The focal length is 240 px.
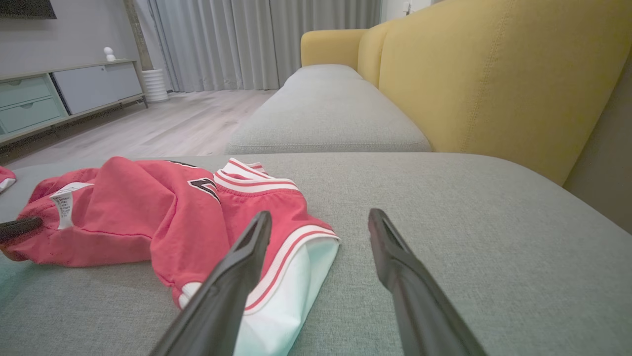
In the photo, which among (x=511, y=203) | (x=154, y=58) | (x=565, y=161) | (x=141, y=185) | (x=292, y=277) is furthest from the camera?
(x=154, y=58)

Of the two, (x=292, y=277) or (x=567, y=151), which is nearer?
(x=292, y=277)

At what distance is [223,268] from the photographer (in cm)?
7.8

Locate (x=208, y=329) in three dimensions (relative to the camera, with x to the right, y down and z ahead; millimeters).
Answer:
(-27, 33, 61)

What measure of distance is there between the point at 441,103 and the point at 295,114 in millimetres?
401

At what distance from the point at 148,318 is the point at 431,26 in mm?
947

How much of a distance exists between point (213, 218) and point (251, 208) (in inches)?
1.80

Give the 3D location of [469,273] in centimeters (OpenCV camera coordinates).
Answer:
(13.1, 6.5, 20.6)

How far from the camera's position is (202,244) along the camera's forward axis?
0.177 metres

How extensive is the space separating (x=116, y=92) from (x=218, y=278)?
311.0 cm

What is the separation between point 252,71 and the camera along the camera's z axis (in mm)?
3520

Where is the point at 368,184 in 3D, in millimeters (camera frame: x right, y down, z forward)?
(70, -18, 328)

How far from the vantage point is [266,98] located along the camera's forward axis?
3.001 metres

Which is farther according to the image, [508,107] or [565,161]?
[565,161]

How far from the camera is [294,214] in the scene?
0.230 metres

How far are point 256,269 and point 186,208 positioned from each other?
12.4cm

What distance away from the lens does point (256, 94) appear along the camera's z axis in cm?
321.8

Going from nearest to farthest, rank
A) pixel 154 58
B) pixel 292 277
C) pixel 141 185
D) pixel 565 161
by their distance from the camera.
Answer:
pixel 292 277, pixel 141 185, pixel 565 161, pixel 154 58

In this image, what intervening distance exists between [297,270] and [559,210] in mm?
335

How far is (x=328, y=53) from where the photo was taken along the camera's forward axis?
8.469 ft

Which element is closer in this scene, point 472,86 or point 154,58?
point 472,86

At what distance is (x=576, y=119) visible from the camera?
49.3 centimetres

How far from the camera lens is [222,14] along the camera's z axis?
3.185m
